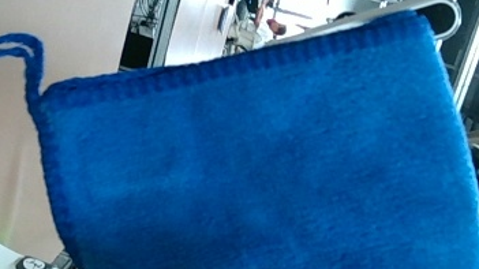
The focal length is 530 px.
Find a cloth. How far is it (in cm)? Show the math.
Pixel: (358, 206)
Endpoints: (71, 252), (466, 152)
Apparent span = sqrt((466 - 71)^2 + (252 - 152)^2) = 407 px
Actual span: about 11.7 cm
Distance from the camera = focal length * actual span / apparent span = 530 * 11.7 / 407 = 15.2 cm
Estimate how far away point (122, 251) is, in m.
0.14
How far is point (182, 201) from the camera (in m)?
0.15
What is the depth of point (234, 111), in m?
0.15
